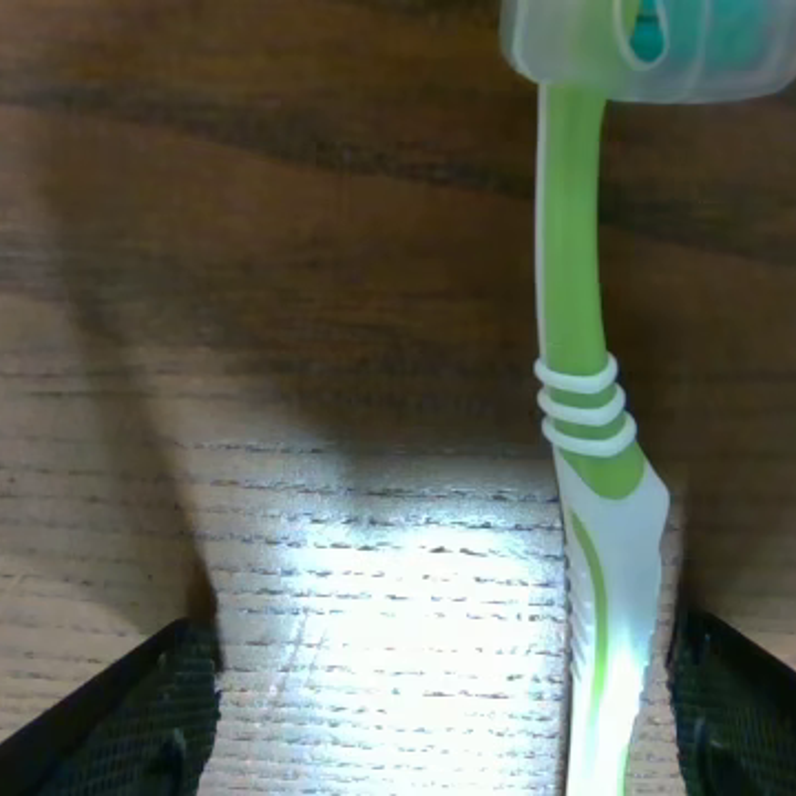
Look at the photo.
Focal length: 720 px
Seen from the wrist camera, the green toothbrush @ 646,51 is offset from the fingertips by 2 cm to the right.
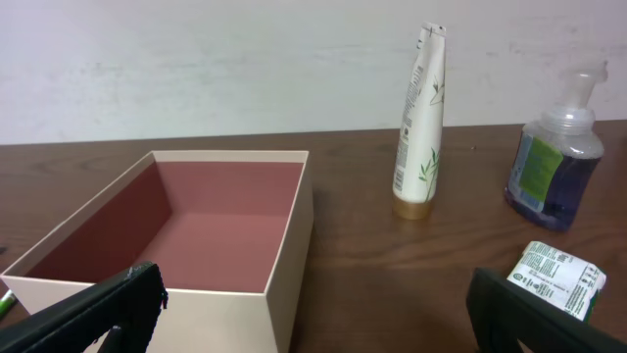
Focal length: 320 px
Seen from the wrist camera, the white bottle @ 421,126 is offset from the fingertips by 11 cm to the right.
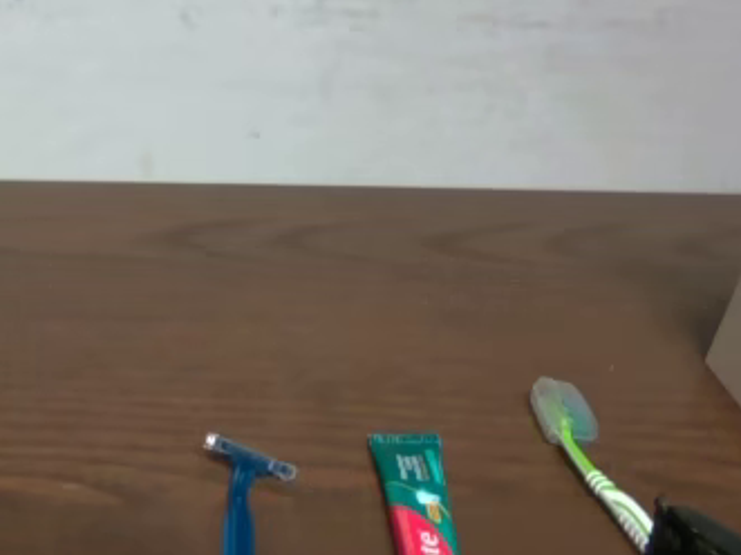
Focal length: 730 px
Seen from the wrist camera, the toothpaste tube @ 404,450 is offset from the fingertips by 6 cm to the right.
